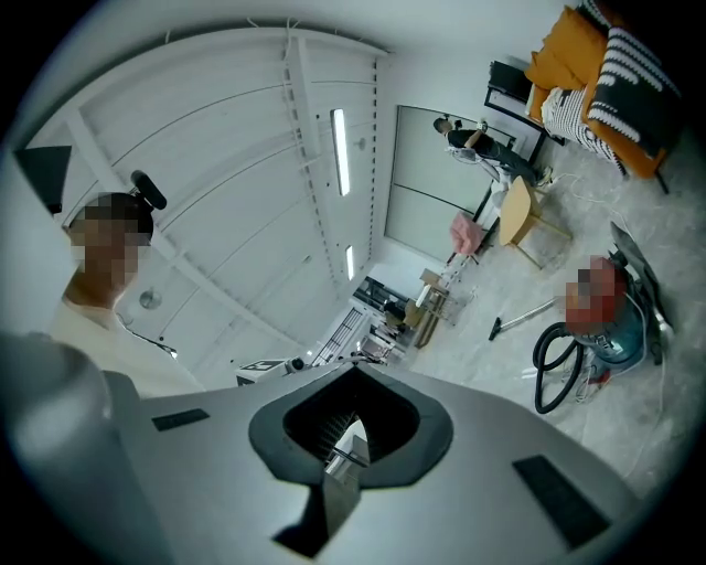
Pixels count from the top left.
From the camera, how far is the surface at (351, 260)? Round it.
3.8 m
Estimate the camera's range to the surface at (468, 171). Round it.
2.5 m
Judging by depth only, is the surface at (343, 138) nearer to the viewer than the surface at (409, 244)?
yes
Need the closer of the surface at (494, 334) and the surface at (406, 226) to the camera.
the surface at (494, 334)
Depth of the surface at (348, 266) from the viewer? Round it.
3.9 m
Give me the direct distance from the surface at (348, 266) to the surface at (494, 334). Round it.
3.1 m
